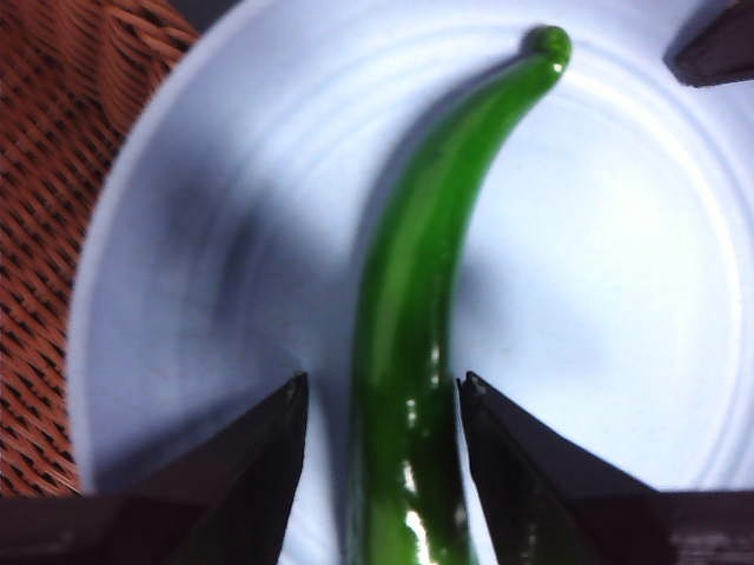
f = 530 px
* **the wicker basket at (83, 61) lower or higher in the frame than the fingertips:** higher
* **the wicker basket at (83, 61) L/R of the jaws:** left
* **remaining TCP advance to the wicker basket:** 8.8cm
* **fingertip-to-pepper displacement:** right by 0.5cm; down by 1.9cm; back by 1.9cm
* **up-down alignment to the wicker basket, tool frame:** up by 7.9cm
